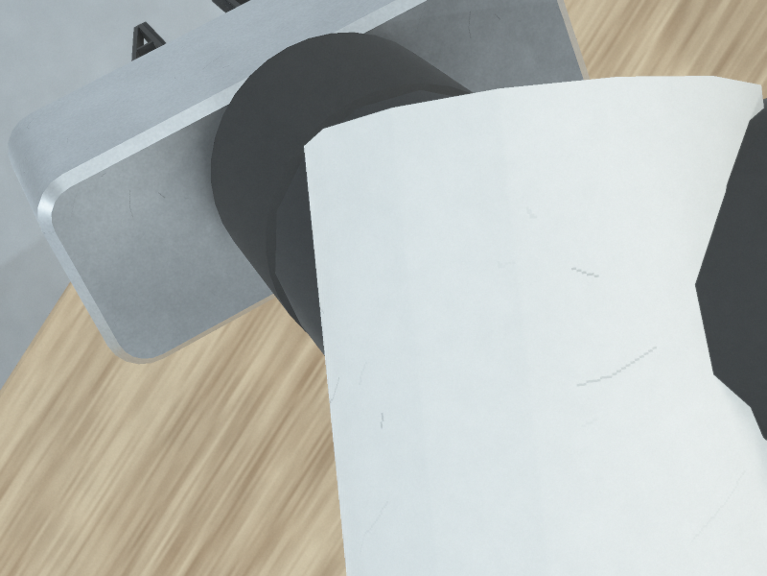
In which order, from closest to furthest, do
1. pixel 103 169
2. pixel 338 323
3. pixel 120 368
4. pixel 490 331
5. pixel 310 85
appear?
pixel 490 331 → pixel 338 323 → pixel 310 85 → pixel 103 169 → pixel 120 368

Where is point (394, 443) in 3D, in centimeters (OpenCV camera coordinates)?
(0.2, 2.4, 24.2)

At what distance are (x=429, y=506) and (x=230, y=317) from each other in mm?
152

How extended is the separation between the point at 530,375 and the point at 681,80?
0.052m

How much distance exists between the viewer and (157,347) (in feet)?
1.229

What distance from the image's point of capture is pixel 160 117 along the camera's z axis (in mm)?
358

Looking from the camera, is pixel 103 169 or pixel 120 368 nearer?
pixel 103 169

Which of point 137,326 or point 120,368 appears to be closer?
point 137,326

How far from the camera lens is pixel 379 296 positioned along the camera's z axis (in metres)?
0.243

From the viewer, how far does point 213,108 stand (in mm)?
357

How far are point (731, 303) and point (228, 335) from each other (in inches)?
15.84

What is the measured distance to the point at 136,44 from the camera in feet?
1.600

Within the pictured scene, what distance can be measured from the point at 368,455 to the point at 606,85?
0.229 feet

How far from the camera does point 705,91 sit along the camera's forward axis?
23.8 centimetres

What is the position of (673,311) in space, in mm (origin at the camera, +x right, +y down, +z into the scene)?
(44, 4, 231)

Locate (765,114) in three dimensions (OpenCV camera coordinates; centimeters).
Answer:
(6.2, -2.8, 24.7)

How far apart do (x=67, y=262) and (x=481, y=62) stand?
0.112m

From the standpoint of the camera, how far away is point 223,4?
0.491 m

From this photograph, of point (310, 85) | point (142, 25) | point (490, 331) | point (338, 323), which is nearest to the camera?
point (490, 331)

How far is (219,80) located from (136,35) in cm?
14.2

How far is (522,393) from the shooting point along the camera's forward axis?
22.9 cm

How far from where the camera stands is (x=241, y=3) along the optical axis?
489 mm
